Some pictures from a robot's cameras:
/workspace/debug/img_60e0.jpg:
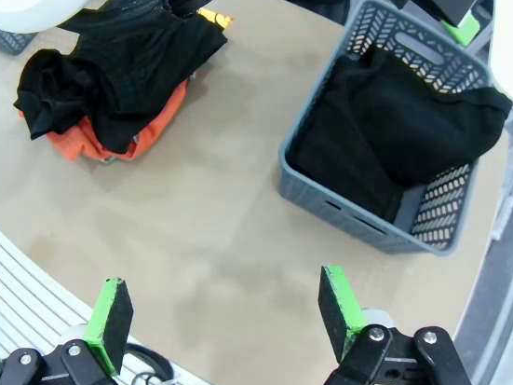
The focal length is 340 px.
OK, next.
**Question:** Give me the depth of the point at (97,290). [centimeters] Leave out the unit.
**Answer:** 41.4

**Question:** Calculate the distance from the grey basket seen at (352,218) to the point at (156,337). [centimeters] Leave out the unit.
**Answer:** 29.1

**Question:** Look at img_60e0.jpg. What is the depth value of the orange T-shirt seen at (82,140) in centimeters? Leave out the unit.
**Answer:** 38.8

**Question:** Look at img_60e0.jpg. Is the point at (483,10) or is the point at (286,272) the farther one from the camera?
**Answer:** point at (483,10)

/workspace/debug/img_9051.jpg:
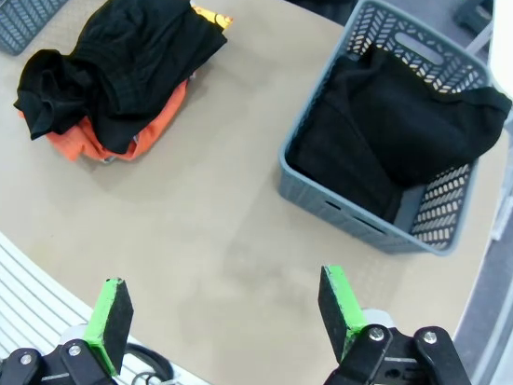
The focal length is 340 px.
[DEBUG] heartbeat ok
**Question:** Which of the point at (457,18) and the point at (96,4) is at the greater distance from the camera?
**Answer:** point at (457,18)

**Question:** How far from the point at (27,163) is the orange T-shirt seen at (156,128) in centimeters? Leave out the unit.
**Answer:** 23.0

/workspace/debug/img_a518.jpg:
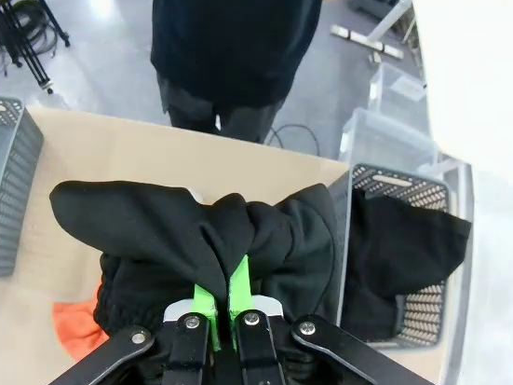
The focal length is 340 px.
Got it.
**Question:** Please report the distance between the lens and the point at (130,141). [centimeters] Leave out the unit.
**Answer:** 58.6

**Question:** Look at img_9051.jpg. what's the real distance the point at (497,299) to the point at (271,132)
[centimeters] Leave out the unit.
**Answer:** 155.6

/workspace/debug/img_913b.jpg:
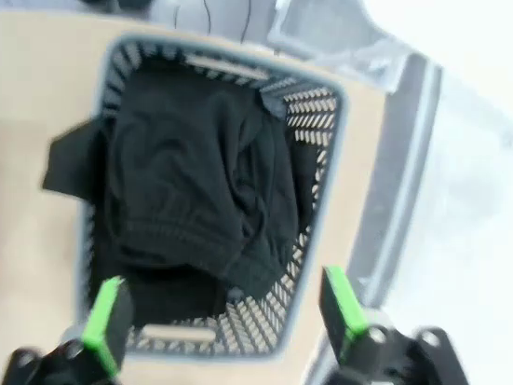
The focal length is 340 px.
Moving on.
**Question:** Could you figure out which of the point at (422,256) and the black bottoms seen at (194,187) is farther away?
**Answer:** point at (422,256)

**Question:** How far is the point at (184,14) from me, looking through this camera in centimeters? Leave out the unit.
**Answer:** 115.2

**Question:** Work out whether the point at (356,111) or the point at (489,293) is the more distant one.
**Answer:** point at (489,293)

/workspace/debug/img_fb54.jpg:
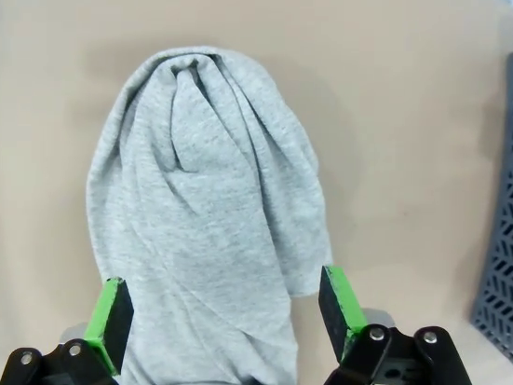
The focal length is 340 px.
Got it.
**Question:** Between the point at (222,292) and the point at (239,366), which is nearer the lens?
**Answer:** point at (222,292)

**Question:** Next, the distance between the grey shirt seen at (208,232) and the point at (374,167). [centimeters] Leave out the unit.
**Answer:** 12.9

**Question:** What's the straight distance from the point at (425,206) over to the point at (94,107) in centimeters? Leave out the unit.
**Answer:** 24.3

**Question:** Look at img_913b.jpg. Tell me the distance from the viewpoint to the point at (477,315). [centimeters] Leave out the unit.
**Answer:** 112.1

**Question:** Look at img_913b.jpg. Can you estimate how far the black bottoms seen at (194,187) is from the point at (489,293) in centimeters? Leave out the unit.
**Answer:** 136.5

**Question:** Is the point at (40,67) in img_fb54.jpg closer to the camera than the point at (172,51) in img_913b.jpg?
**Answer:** Yes

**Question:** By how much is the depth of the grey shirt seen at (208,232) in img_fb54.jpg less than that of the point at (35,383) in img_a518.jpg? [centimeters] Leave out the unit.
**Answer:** 28.9

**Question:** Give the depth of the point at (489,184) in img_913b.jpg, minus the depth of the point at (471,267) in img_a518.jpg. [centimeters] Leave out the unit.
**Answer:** -48.4

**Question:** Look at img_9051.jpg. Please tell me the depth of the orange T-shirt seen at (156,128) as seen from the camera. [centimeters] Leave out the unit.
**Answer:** 44.5

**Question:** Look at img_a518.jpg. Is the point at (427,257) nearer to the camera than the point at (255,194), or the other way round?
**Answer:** point at (427,257)

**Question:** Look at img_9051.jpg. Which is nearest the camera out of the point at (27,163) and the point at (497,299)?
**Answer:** point at (27,163)

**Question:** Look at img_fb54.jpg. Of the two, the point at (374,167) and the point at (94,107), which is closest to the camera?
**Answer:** point at (94,107)

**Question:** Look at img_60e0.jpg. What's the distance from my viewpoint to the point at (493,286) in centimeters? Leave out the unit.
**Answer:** 132.7

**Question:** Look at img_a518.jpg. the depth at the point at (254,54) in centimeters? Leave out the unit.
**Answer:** 57.8

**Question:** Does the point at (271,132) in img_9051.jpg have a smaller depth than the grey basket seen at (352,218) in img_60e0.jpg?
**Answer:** No

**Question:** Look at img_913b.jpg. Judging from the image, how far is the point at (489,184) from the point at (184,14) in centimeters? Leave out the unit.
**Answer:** 141.0

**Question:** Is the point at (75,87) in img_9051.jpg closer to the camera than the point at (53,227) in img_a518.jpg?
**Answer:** Yes

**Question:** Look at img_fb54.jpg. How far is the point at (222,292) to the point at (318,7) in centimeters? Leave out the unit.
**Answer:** 18.2

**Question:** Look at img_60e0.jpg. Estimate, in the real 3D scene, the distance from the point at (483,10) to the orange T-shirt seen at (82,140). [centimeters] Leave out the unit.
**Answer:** 242.4

